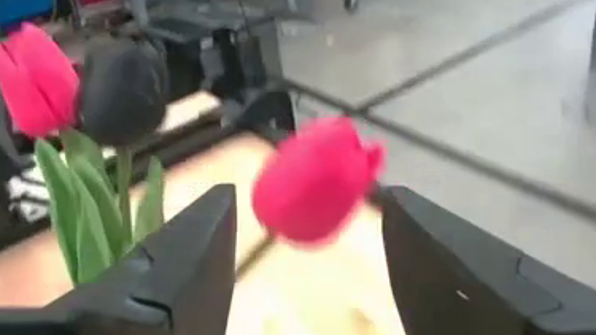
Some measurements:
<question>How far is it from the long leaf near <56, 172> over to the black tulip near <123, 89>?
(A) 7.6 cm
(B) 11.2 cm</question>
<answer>A</answer>
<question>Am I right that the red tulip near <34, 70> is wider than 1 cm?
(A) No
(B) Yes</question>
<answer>B</answer>
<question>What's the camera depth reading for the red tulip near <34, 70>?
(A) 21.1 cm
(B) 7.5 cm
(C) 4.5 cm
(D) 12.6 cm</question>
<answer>A</answer>
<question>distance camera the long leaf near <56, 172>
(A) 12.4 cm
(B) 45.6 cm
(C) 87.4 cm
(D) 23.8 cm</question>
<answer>D</answer>
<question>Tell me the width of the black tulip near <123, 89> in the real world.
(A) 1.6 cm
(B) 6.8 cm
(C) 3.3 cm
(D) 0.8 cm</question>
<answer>C</answer>
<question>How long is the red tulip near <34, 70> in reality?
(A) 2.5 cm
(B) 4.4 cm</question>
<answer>B</answer>
